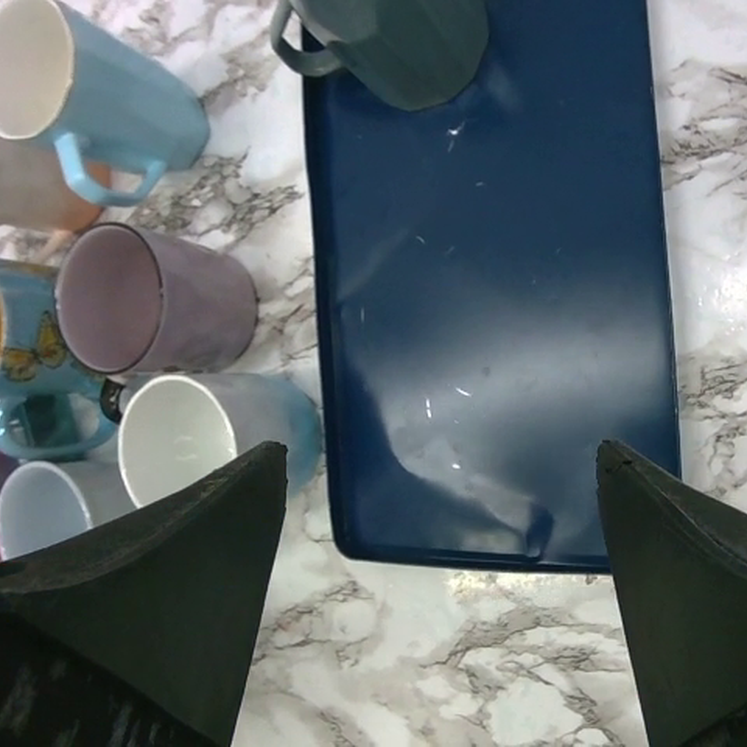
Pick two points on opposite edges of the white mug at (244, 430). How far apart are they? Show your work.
Physical size: about 11.6 cm
Edges: (118, 444), (319, 423)
Size in the image = sqrt((319 - 118)^2 + (444 - 423)^2) = 202 px
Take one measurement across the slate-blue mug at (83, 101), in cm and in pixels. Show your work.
Physical size: about 7.5 cm
Edges: (50, 146), (125, 45)
Size in the image = sqrt((125 - 50)^2 + (146 - 45)^2) = 126 px
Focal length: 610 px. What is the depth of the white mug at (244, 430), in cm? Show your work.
Distance = focal length * physical size / size in the image = 610 * 11.6 / 202 = 35.0 cm
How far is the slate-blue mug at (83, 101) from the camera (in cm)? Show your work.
Distance = focal length * physical size / size in the image = 610 * 7.5 / 126 = 36.3 cm
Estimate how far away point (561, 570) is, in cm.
34.6
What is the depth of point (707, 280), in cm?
31.8
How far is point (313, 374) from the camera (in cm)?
40.7
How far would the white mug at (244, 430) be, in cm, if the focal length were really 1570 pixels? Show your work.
Distance = focal length * physical size / size in the image = 1570 * 11.6 / 202 = 90.2 cm
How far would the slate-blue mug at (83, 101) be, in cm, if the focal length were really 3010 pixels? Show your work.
Distance = focal length * physical size / size in the image = 3010 * 7.5 / 126 = 179.2 cm
